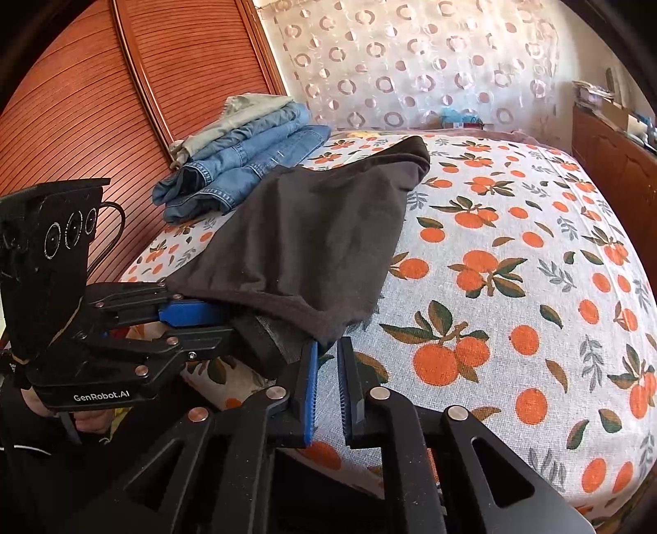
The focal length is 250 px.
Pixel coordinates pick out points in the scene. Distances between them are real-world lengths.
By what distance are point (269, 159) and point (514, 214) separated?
34.1 centimetres

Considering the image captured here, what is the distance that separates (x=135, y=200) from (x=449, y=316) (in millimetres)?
934

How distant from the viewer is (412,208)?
0.229 meters

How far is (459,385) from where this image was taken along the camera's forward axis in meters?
0.111

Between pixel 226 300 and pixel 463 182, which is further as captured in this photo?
pixel 463 182

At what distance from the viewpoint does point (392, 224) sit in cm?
19.0

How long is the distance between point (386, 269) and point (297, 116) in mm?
367

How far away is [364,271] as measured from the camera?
16.5cm

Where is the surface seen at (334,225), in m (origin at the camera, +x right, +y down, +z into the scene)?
(0.007, -0.041, 0.191)

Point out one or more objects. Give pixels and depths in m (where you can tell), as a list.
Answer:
- light garment [246,152]: 0.346 m
- wooden slatted panel [123,103]

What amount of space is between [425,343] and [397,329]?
0.065ft

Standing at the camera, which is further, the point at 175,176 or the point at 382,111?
the point at 382,111

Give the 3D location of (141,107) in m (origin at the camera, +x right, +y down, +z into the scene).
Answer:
(-0.657, -0.612, 0.559)

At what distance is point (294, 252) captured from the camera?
0.628ft

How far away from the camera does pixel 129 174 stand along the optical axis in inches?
23.94

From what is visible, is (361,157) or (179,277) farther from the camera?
(361,157)

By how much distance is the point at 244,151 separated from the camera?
34.2 cm

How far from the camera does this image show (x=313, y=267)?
0.173 metres
